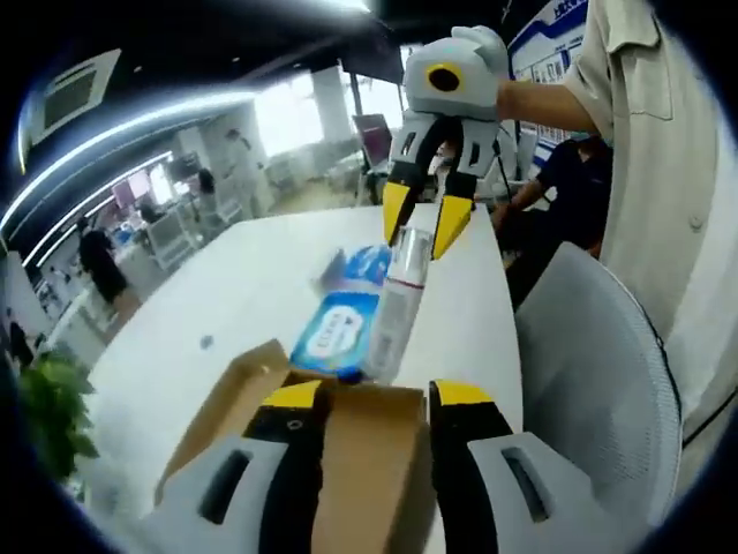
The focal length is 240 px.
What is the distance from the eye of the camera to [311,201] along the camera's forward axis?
151.11 inches

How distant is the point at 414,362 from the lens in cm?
33.8

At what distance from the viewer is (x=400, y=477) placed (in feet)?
0.667

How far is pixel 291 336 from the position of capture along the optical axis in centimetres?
41.9

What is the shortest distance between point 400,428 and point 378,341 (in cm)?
16.3

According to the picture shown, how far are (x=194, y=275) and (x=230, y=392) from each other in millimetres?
640

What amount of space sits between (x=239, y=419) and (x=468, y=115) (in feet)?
1.504

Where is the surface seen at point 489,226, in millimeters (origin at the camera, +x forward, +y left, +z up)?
(633, -316, 137)

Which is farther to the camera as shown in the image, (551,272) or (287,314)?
(287,314)

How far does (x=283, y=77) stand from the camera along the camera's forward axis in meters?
3.628

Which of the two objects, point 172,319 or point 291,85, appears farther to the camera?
point 291,85

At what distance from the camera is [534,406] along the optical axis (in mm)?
260

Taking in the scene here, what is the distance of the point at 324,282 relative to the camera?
45.9 centimetres

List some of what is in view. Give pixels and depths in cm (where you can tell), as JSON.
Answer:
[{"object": "grey mesh chair", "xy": [600, 368]}, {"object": "blue soft wipes pack", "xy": [337, 327], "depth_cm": 36.9}, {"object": "open cardboard shoe box", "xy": [358, 463], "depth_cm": 22.4}, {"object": "white table", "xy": [232, 289], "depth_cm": 58.9}, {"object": "clear plastic bottle", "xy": [398, 306]}]

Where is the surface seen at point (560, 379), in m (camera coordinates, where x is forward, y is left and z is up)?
(0.235, -0.244, -0.139)

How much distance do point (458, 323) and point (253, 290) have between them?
1.603ft

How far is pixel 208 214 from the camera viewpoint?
2695mm
